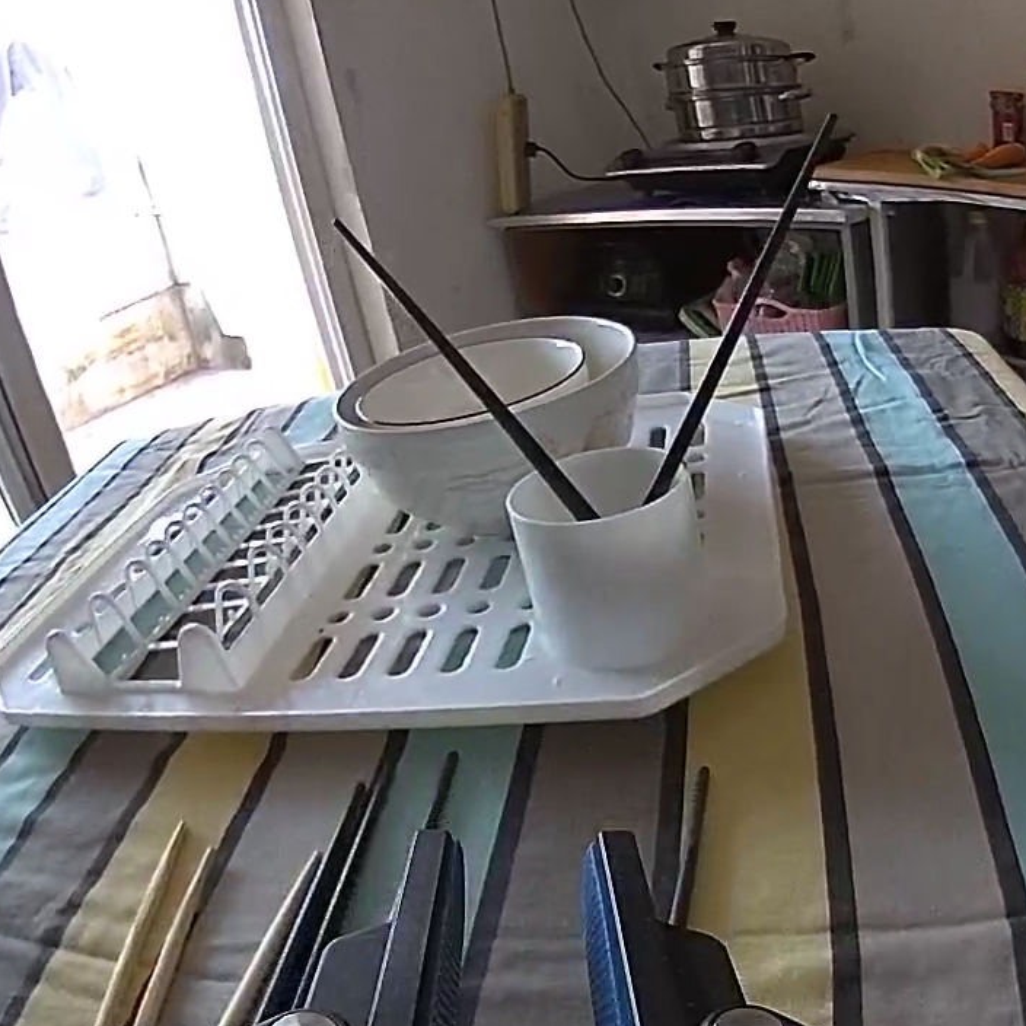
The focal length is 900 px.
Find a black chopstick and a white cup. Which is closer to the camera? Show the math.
Black chopstick: pixel (541, 462), depth ≈ 34.6 cm
White cup: pixel (614, 588), depth ≈ 31.2 cm
Compare the depths: 31.2 < 34.6
Closer: white cup
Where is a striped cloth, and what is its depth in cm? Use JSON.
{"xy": [1012, 818], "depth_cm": 24.6}
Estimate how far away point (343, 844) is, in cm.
29.7
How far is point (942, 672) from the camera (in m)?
0.308
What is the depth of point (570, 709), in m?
0.309
